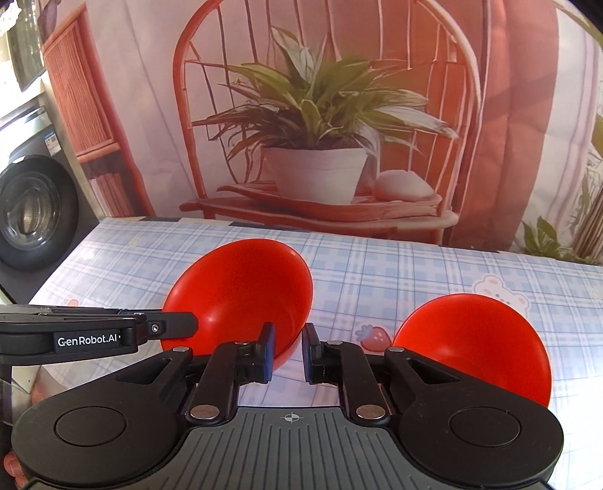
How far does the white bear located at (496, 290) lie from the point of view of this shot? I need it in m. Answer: 0.224 m
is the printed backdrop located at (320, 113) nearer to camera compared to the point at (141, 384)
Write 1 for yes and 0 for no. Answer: 0
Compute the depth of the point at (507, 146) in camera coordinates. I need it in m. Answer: 0.266 m
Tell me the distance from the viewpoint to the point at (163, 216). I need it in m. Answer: 0.510 m
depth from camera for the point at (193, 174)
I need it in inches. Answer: 17.2 in
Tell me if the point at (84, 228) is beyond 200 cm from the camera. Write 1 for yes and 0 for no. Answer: 0
